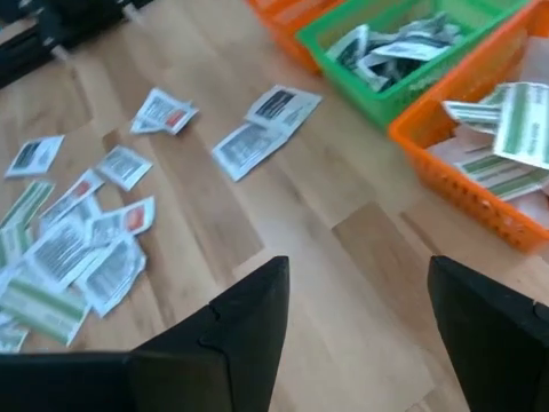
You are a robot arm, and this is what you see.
### To grab the green-and-white strip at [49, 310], should the operator jog the gripper to the left or right, as seen in the camera image?
Left.

### After a quarter turn clockwise of the image, which of the white printed packet at [122, 166] or the green-and-white strip lies closer to the left edge?
The green-and-white strip.

